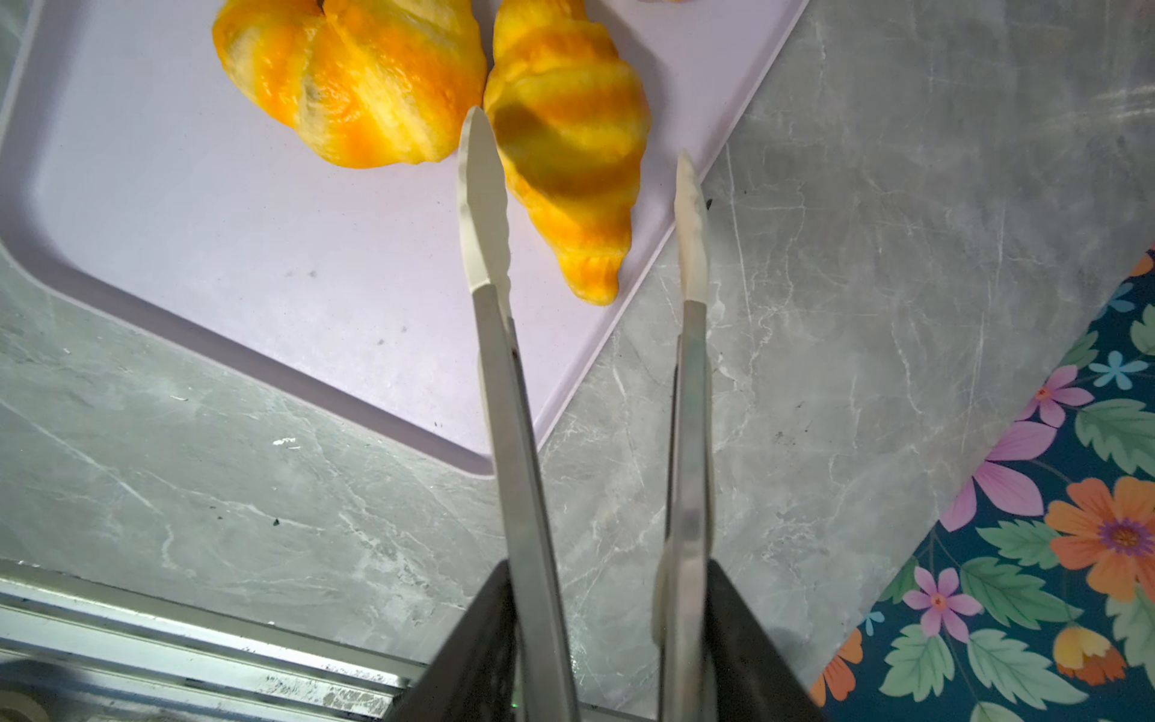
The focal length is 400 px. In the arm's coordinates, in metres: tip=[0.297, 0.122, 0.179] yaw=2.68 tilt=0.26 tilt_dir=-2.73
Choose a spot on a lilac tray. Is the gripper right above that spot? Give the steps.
Lilac tray: pixel (178, 216)
Going straight down, the gripper lands at: (554, 361)
Gap right in the picture ≈ -0.179 m
Gap up in the picture ≈ 0.079 m
Picture right, in the arm's axes = (cos(yaw), sin(yaw)) = (cos(2.68), sin(2.68)) = (-0.895, 0.445)
Picture up, in the arm's axes = (-sin(yaw), cos(yaw)) = (-0.445, -0.895)
Move = gap right * picture right + gap up * picture up = -0.179 * (-0.895, 0.445) + 0.079 * (-0.445, -0.895) = (0.125, -0.150) m
New position = tip + move = (0.297, 0.122) + (0.125, -0.150) = (0.422, -0.028) m
Length of the move = sqrt(0.125^2 + (-0.150)^2) = 0.195 m
Lined up (within 0.02 m)? 0.195 >= 0.02, so no
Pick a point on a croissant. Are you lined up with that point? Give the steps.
Croissant: pixel (367, 73)
Going straight down, the gripper lands at: (554, 361)
Gap right in the picture ≈ -0.073 m
Gap up in the picture ≈ 0.129 m
Picture right, in the arm's axes = (cos(yaw), sin(yaw)) = (cos(2.68), sin(2.68)) = (-0.895, 0.445)
Picture up, in the arm's axes = (-sin(yaw), cos(yaw)) = (-0.445, -0.895)
Move = gap right * picture right + gap up * picture up = -0.073 * (-0.895, 0.445) + 0.129 * (-0.445, -0.895) = (0.008, -0.148) m
New position = tip + move = (0.297, 0.122) + (0.008, -0.148) = (0.305, -0.026) m
Length of the move = sqrt(0.008^2 + (-0.148)^2) = 0.148 m
Lined up (within 0.02 m)? 0.148 >= 0.02, so no
